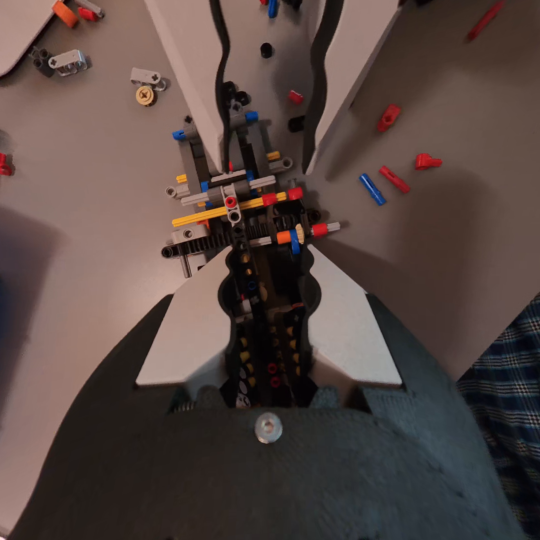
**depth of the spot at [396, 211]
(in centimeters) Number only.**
15.4

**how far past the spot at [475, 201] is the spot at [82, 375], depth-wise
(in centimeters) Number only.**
2.5

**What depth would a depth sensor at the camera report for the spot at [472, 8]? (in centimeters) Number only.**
14.5

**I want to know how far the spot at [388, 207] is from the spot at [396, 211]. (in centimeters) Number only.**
0.5

